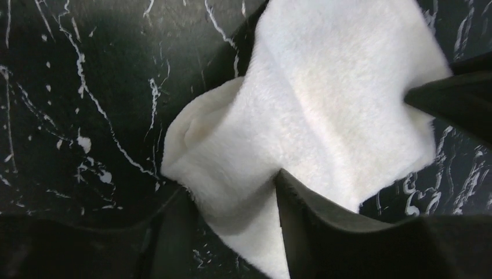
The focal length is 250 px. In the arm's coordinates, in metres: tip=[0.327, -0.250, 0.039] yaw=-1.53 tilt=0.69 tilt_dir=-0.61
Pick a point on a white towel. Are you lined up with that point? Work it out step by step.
White towel: pixel (313, 118)
Going straight down, the gripper lands at: (238, 173)
Gap right in the image ≈ 0.051 m
Gap up in the image ≈ 0.028 m
Image right, in the arm's axes = (cos(yaw), sin(yaw)) = (cos(-1.53), sin(-1.53)) = (0.041, -0.999)
Image up, in the arm's axes = (-sin(yaw), cos(yaw)) = (0.999, 0.041)
Move = gap right × image right + gap up × image up = 0.051 × (0.041, -0.999) + 0.028 × (0.999, 0.041) = (0.030, -0.050) m
New position = tip + move = (0.327, -0.250) + (0.030, -0.050) = (0.357, -0.300) m
Distance to move = √(0.030² + (-0.050)²) = 0.058 m
Lined up (within 0.02 m)? 0.058 ≥ 0.02, so no
